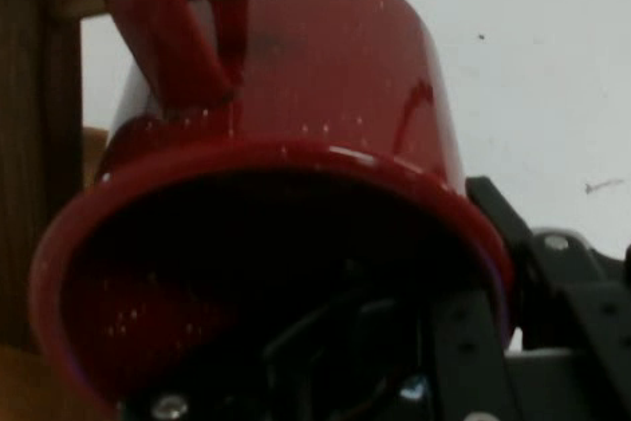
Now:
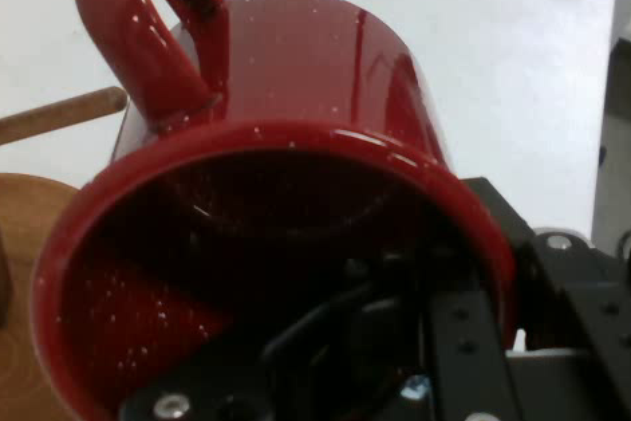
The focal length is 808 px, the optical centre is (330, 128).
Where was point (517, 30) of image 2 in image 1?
out of view
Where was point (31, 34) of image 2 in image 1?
out of view
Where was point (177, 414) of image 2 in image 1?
on the gripper
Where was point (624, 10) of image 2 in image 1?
out of view
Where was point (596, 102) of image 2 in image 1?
out of view
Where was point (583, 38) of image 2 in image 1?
out of view
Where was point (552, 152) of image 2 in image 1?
out of view
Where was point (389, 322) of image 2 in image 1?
moved
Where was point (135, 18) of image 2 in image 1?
moved
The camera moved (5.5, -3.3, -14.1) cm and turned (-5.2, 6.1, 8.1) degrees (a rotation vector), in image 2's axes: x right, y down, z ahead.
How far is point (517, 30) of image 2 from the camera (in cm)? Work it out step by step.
In image 1: out of view, so can't triangulate
Depth by eye: about 61.0 cm
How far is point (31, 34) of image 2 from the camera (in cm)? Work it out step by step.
In image 1: out of view, so can't triangulate
Depth by eye: about 50.7 cm
